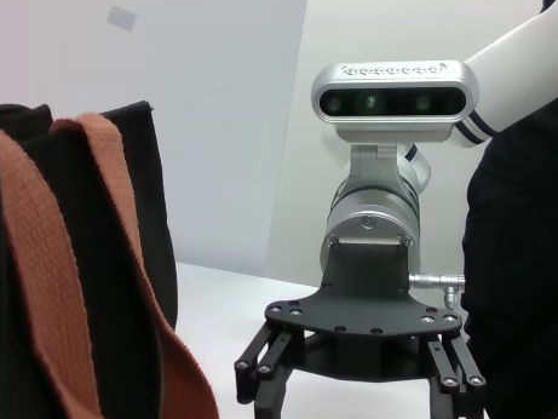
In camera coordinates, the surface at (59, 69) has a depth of 897 millimetres.
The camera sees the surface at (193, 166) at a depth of 927 millimetres.
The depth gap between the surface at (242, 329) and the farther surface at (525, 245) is 191 millimetres.
